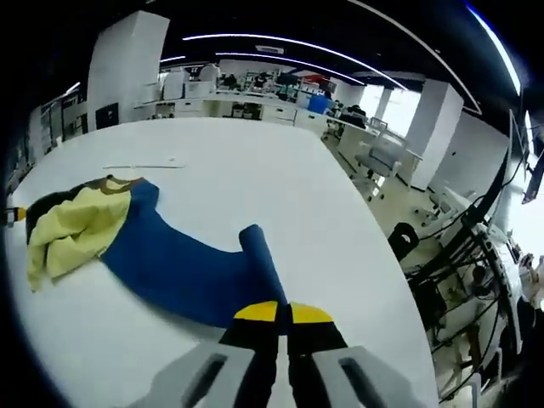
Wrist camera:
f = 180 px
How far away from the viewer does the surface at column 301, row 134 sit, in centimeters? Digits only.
71
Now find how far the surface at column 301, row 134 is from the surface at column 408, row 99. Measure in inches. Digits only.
181
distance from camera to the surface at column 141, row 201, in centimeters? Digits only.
23
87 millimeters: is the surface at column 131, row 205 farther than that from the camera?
Yes.
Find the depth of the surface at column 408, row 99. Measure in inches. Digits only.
112
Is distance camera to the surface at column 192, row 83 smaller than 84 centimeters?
No.
